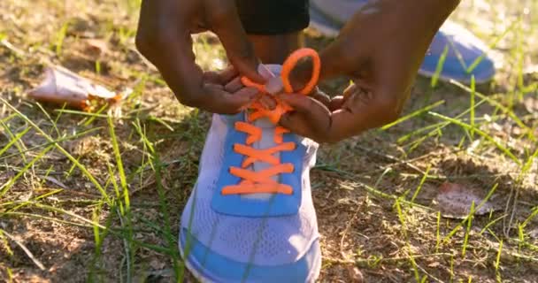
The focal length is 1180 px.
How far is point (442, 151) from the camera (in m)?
0.956
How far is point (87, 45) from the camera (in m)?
1.072
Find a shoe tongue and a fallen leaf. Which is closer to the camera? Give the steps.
Shoe tongue: pixel (264, 143), depth ~ 81.5 cm
Fallen leaf: pixel (71, 89), depth ~ 94.2 cm
Comparison: 81.5 < 94.2
Closer to the camera: shoe tongue
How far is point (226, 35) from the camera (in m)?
0.741
